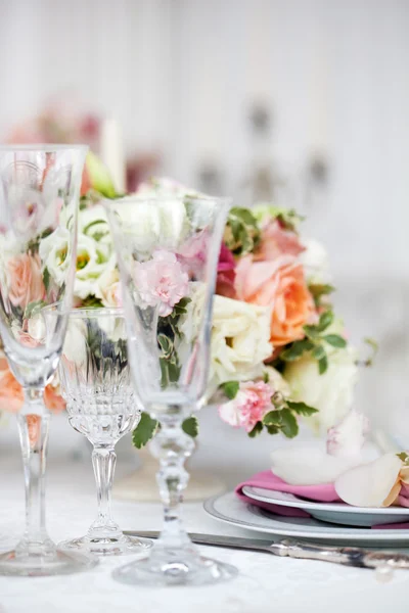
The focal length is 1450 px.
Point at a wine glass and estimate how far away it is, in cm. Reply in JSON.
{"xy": [170, 352], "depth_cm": 81.5}
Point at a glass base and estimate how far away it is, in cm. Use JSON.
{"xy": [174, 569], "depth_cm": 79.8}
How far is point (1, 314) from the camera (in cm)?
84.9
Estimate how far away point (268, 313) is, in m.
1.099
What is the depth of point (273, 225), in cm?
119.6
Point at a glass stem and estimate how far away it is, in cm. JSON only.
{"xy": [34, 471], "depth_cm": 84.3}
